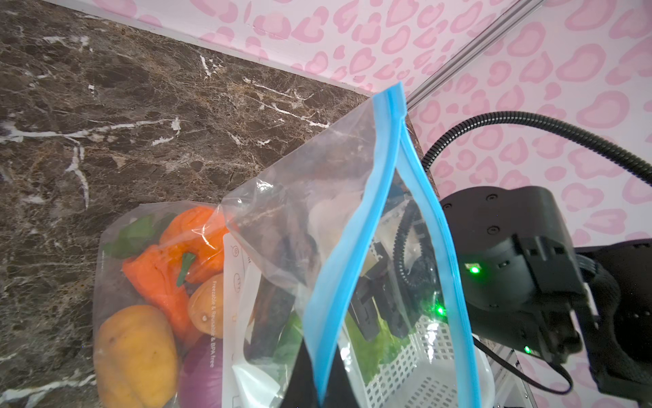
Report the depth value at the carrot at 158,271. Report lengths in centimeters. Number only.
21.8
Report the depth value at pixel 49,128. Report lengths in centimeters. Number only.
25.6
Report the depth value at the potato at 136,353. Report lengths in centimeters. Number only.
18.5
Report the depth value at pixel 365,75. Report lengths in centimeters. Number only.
64.1
